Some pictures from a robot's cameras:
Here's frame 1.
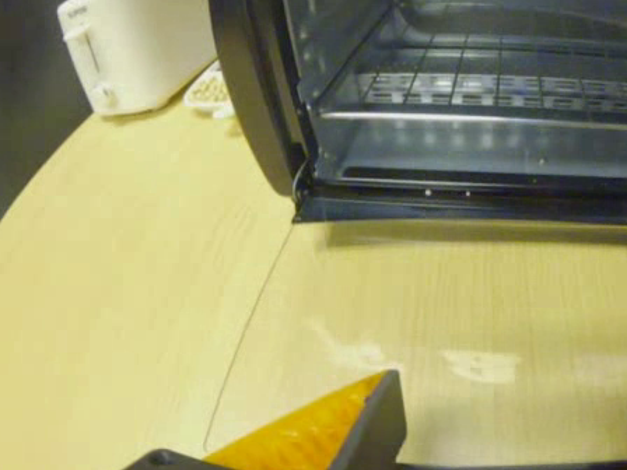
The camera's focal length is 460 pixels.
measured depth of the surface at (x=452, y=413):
7.0 inches
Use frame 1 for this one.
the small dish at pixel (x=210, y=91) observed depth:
15.7 inches
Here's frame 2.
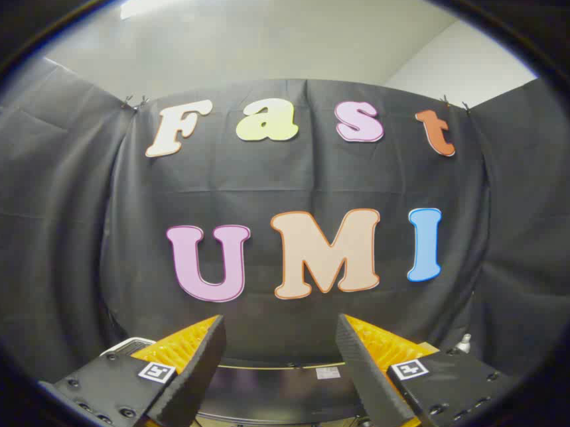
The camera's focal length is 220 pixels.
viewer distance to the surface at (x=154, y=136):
28.7 inches
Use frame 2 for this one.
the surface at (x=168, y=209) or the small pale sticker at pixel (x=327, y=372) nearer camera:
the small pale sticker at pixel (x=327, y=372)
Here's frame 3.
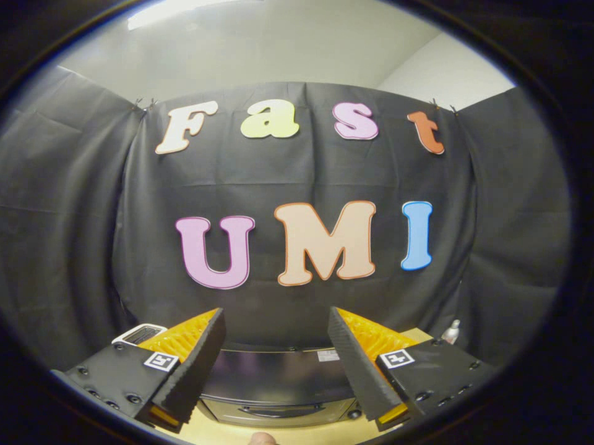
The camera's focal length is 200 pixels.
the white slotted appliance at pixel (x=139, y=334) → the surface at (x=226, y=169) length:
29.1 inches
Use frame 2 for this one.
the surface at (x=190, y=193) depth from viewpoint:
27.3 inches
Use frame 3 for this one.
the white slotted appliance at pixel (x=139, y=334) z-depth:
16.2 inches
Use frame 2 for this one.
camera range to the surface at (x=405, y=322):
25.2 inches
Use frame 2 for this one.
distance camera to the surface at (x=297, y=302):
25.3 inches
